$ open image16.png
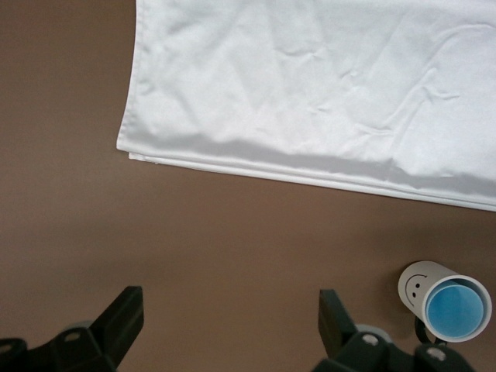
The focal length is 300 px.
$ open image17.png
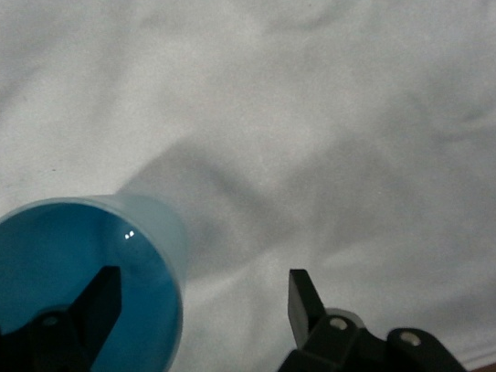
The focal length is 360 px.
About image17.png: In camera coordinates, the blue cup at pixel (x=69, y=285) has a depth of 171 mm.
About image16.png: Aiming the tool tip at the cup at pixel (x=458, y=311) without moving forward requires 304 mm to the right and 134 mm down.
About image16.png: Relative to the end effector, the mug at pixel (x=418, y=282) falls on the right.
